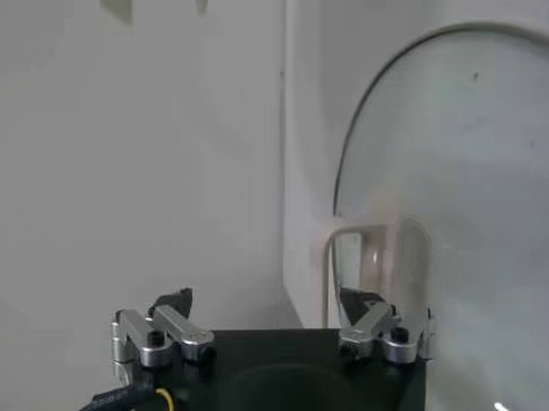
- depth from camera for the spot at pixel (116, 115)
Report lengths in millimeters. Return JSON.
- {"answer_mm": 537}
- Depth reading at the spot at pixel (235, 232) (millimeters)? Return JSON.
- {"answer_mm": 626}
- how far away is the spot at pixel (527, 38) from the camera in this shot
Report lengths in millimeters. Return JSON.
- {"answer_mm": 155}
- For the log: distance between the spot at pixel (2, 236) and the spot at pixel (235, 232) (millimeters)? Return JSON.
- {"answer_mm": 373}
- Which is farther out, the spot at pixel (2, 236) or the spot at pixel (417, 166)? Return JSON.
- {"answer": "spot at pixel (2, 236)"}
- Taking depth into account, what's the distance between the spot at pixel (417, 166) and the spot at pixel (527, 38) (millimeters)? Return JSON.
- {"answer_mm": 90}
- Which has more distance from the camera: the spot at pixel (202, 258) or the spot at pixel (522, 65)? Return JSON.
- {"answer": "spot at pixel (202, 258)"}
